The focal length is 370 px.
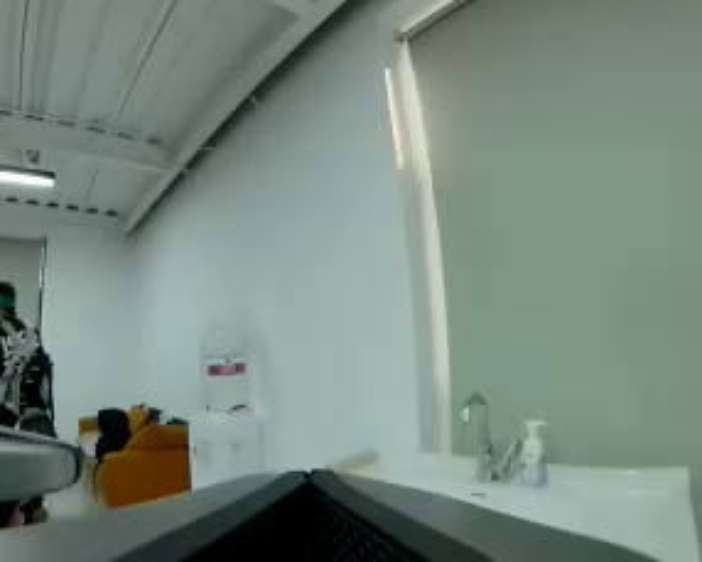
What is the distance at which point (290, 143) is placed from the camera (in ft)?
6.182

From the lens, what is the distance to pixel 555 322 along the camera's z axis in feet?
3.515

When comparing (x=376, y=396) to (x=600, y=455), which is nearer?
(x=600, y=455)

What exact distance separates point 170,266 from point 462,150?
8.803ft

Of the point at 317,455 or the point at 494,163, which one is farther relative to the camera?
the point at 317,455

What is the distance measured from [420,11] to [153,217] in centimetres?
331.6

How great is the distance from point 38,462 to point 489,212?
1340 millimetres

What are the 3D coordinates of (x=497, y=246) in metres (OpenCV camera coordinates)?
(0.499, -0.119, 1.237)

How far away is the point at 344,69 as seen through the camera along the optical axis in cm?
162.5

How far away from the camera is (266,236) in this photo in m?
1.962

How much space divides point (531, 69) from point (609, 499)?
1343 millimetres

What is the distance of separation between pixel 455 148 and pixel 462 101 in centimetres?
19.5

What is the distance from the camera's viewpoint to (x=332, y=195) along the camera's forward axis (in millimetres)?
1603

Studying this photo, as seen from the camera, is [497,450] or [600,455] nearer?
[600,455]

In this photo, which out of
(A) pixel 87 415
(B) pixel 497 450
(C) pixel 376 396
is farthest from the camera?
(A) pixel 87 415

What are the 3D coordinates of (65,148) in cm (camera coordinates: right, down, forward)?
(-217.0, -105.1, 230.4)

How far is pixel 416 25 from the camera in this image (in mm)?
1526

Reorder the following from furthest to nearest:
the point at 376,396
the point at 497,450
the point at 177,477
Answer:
the point at 177,477, the point at 376,396, the point at 497,450

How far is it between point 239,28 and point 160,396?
2.993 m

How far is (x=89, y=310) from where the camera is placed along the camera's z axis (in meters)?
3.798

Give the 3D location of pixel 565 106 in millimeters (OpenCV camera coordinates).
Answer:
(712, -573, 1092)

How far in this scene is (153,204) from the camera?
370.6 centimetres

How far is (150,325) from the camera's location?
3408 millimetres
